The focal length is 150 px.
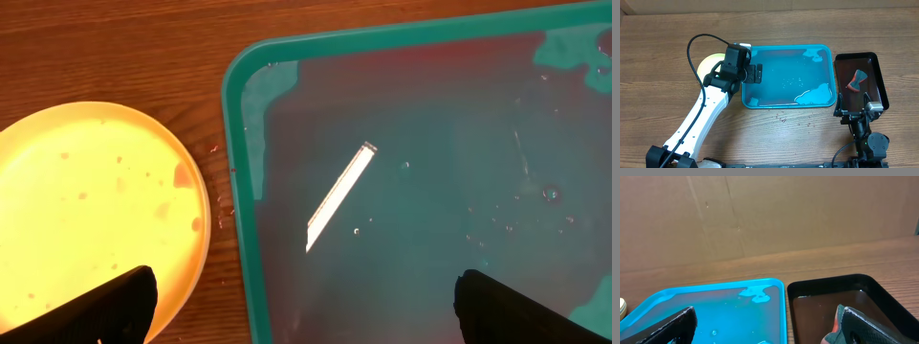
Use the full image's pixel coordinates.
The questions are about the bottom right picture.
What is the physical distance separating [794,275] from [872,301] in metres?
0.203

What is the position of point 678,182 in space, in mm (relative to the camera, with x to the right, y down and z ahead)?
(-330, -282, 551)

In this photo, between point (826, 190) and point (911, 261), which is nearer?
point (911, 261)

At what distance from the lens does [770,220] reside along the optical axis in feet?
1.916

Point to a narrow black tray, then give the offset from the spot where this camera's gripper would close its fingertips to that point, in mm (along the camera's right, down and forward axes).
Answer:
(825, 292), offset (138, 46, 268)

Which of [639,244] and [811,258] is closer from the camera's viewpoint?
[811,258]

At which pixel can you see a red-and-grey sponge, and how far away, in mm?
[834,332], 250 mm

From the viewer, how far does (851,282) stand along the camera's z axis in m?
0.355

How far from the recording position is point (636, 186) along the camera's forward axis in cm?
56.8

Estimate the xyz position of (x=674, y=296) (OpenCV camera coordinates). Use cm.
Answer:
(-28.8, 11.5, 46.3)

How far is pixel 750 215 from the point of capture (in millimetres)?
582

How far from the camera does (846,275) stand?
1.156ft

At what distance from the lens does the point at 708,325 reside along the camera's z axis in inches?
13.18

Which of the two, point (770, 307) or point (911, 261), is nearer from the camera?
point (770, 307)

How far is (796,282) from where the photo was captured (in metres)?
0.355

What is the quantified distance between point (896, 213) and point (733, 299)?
633mm

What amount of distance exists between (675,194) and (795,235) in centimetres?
48.4

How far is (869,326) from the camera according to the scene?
7.2cm

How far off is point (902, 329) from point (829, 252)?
0.338 m
